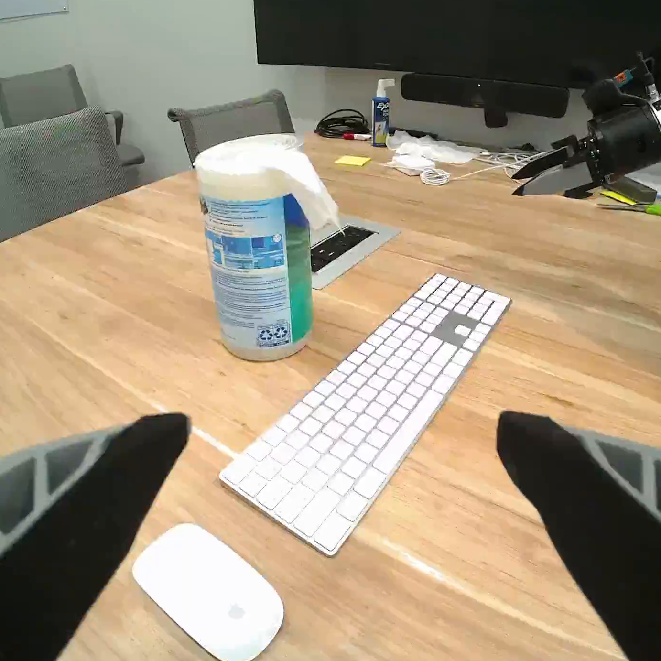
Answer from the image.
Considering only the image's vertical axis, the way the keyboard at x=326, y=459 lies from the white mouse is up.
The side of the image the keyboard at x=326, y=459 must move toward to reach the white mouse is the left.
